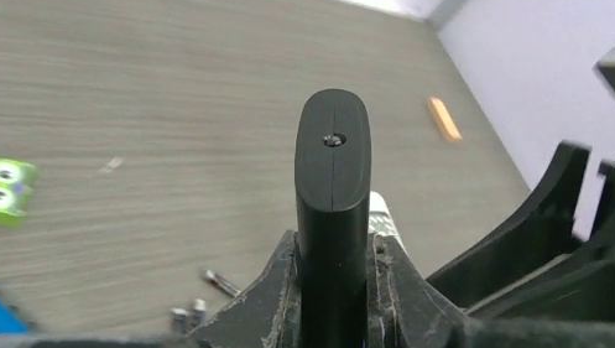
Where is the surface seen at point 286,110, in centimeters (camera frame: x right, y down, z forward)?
(-2.4, -7.6, 65.8)

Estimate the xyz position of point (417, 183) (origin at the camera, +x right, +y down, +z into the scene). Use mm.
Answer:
(150, 14, 713)

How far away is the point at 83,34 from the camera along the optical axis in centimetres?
56.2

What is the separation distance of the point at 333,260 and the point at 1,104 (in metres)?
0.460

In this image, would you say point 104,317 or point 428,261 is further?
point 428,261

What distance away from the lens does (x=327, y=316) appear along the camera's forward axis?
107 mm

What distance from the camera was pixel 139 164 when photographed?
50.5 cm

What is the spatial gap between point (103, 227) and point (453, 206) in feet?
1.512

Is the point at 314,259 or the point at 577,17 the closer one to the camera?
the point at 314,259

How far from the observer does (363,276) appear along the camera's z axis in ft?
0.341

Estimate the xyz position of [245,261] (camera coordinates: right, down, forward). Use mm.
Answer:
(-56, 81, 501)

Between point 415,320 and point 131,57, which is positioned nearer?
point 415,320

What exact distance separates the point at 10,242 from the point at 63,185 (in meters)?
0.065

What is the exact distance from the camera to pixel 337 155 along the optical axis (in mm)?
99

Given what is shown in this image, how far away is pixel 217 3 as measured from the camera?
2.330 ft

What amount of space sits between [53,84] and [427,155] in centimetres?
48.3

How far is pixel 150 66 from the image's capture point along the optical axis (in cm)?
58.4

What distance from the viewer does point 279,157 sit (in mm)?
603

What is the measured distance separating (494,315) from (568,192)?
0.316 ft

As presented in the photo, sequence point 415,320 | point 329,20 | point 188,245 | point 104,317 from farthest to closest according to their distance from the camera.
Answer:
point 329,20
point 188,245
point 104,317
point 415,320

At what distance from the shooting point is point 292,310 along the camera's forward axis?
0.094 meters

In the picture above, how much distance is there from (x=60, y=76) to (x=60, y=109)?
41 millimetres

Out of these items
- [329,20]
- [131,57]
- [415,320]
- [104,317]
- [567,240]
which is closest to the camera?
[415,320]
